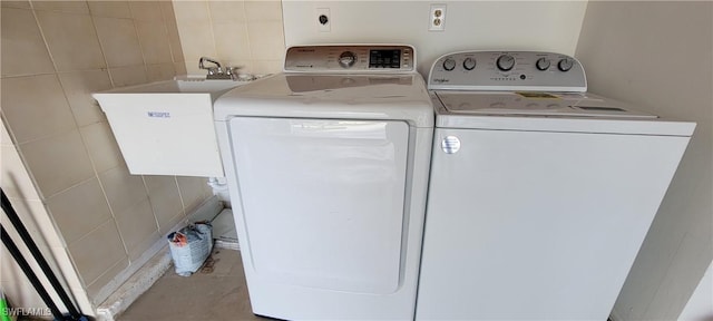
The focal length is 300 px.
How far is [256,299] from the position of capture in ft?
4.04

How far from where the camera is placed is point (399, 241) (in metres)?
0.98

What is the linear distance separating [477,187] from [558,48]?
1.08 meters

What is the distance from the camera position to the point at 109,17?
1.25m

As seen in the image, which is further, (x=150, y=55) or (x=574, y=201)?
(x=150, y=55)

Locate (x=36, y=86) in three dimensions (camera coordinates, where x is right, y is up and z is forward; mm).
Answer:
(-1034, 239, 984)

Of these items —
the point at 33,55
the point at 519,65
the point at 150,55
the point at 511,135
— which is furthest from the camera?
the point at 150,55

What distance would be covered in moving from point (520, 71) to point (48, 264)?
1946mm

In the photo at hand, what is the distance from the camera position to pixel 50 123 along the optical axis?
3.38 feet

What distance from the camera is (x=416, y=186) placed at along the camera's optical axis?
2.93 ft

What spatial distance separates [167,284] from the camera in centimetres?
147

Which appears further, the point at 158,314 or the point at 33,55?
the point at 158,314

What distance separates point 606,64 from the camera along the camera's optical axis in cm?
126

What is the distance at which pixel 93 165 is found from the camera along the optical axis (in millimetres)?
1185

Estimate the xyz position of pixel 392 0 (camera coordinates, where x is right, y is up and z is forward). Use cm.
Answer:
(18, 77, 147)

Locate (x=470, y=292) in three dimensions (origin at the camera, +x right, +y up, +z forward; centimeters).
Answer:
(40, -46, 106)

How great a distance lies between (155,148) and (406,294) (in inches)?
43.8

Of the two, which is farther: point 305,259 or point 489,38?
point 489,38

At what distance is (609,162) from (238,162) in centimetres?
104

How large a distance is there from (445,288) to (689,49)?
41.3 inches

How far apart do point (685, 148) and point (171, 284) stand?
6.65ft

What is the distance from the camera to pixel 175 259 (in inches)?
59.5

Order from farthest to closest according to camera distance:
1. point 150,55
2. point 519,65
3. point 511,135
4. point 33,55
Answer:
point 150,55 → point 519,65 → point 33,55 → point 511,135
